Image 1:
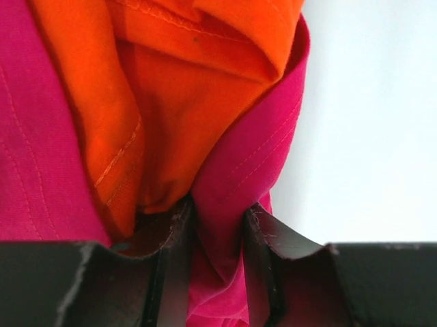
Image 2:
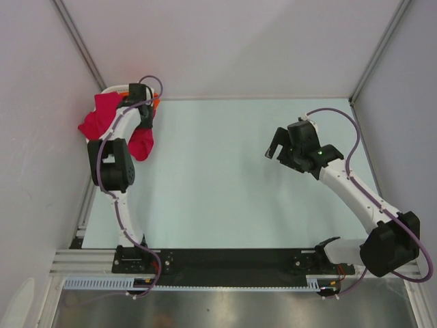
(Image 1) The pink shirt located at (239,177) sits 10.4cm from the camera.
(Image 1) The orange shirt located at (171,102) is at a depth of 10.1cm.
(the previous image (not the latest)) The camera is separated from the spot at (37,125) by 9.0cm.
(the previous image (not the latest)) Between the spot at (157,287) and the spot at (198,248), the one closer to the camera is the spot at (157,287).
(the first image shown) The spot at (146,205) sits 11.6cm from the camera.
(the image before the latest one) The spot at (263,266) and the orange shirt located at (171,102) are 6.7cm apart.
